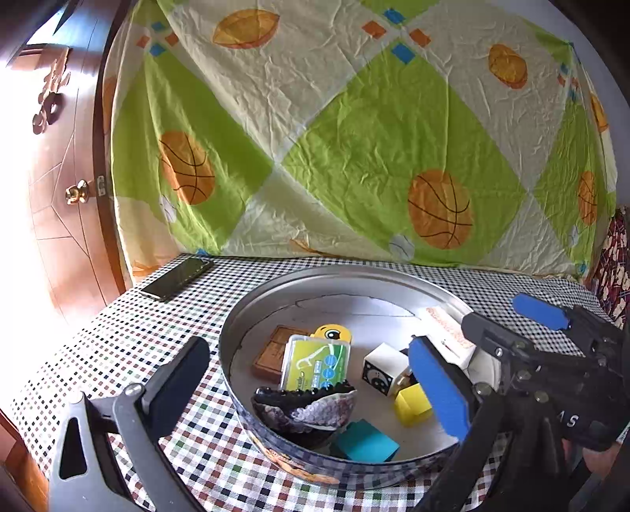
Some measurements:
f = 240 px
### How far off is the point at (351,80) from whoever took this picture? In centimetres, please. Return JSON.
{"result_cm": 32.2}

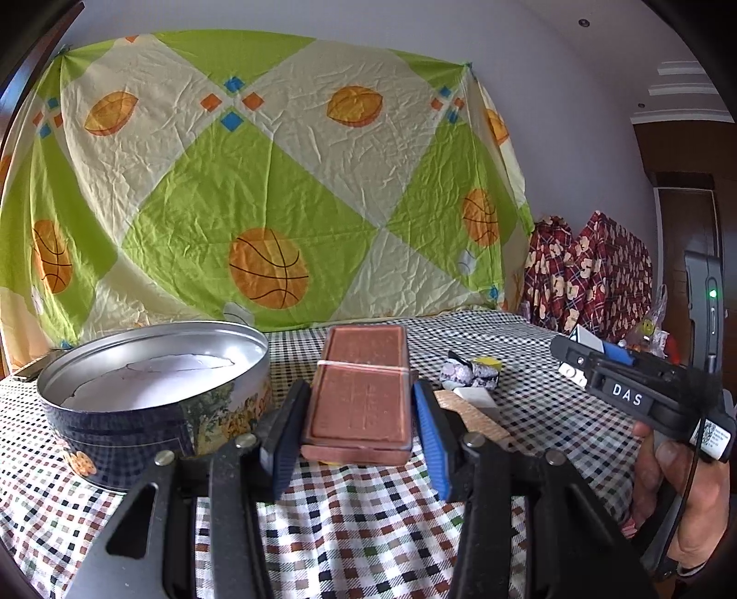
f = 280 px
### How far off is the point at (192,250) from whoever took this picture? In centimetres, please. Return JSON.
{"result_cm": 45.0}

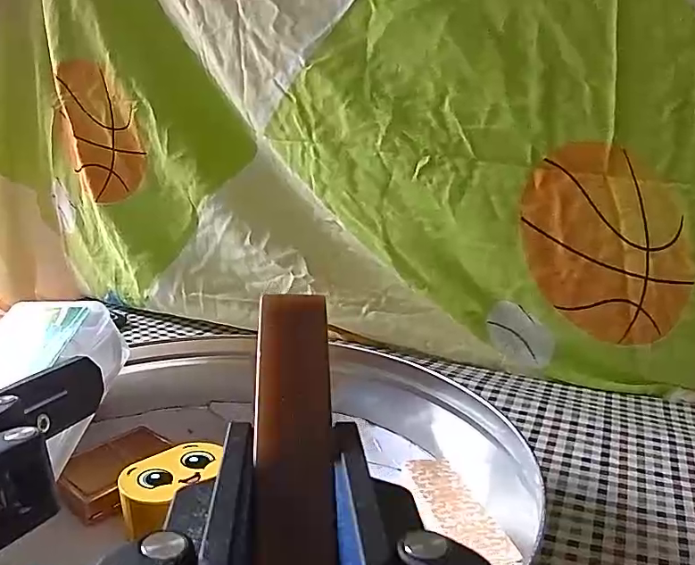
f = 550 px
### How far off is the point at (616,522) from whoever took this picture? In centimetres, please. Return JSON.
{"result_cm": 27.2}

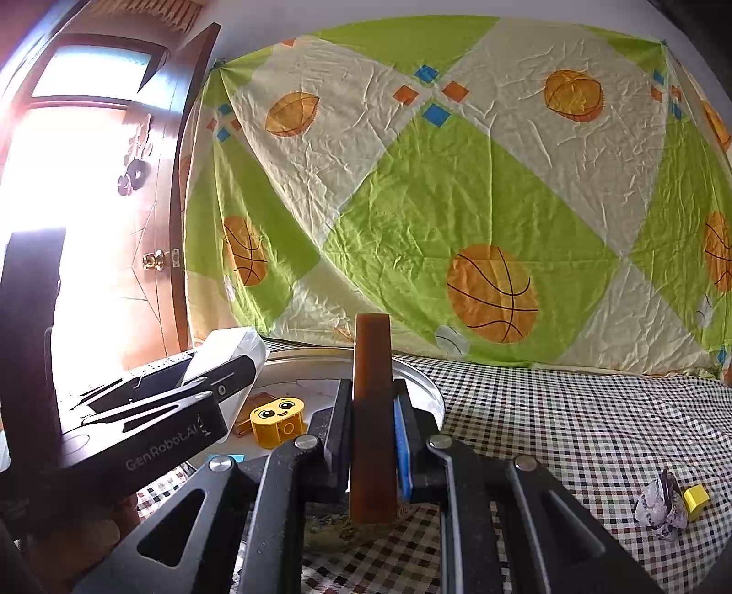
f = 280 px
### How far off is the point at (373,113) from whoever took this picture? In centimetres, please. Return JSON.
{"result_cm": 41.9}

